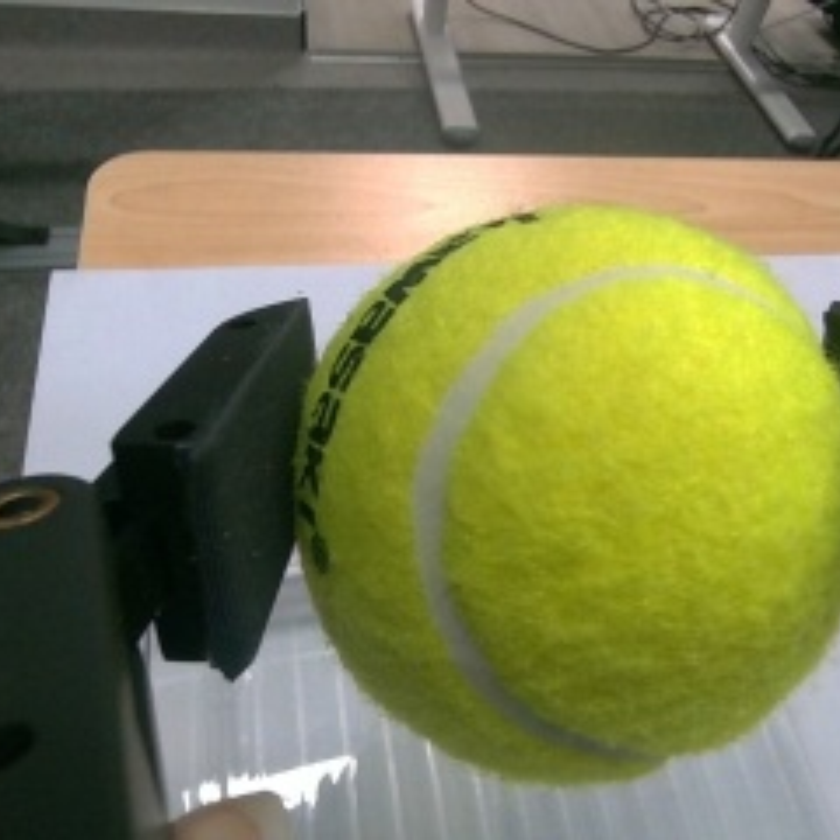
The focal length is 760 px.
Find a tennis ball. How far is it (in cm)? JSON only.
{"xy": [582, 488], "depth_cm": 5.9}
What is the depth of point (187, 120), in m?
1.39
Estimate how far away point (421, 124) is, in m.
1.53
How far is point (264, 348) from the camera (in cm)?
9.1
